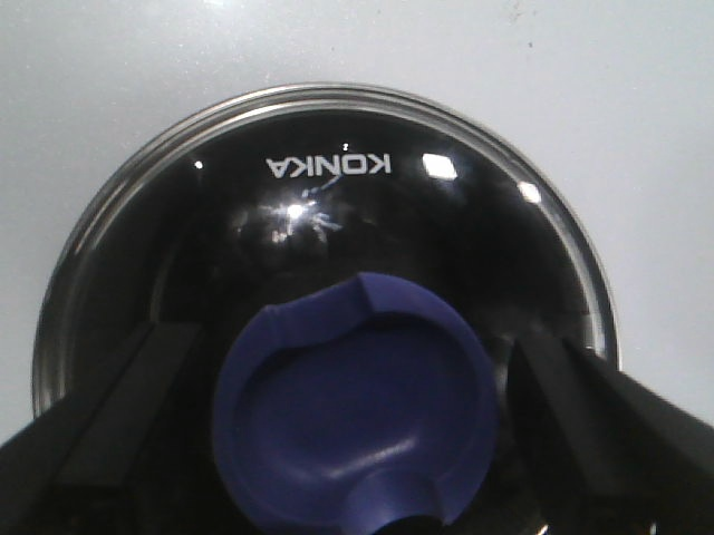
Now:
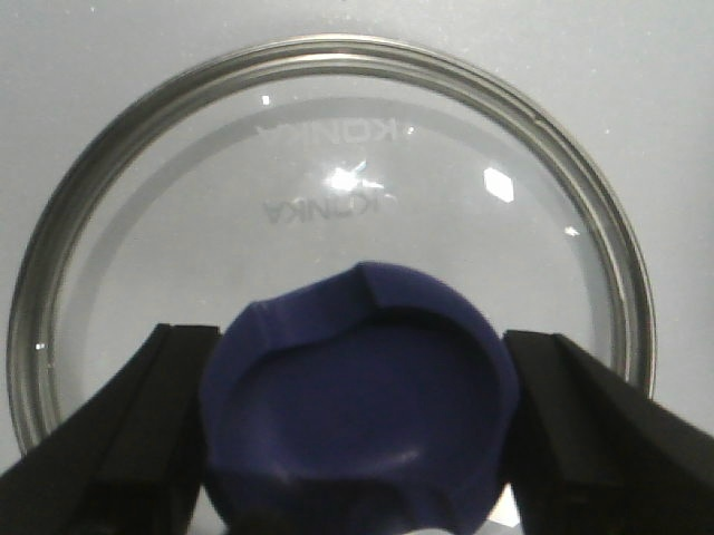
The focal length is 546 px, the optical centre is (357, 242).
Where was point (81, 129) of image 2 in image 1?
out of view
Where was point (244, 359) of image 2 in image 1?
on the gripper
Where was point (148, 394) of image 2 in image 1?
on the gripper
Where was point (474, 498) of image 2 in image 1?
on the gripper
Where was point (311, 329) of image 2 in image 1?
moved
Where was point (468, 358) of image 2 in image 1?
on the gripper
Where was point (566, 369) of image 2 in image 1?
on the gripper
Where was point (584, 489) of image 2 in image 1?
on the gripper
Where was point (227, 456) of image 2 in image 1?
on the gripper
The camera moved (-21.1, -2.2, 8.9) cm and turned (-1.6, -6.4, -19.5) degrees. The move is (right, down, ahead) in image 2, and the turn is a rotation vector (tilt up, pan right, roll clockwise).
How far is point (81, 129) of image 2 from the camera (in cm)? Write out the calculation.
In image 1: out of view, so can't triangulate
Depth ≈ 16.8 cm
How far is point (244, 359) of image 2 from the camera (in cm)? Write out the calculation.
In image 1: it moves with the camera, so can't triangulate
Depth ≈ 8.6 cm
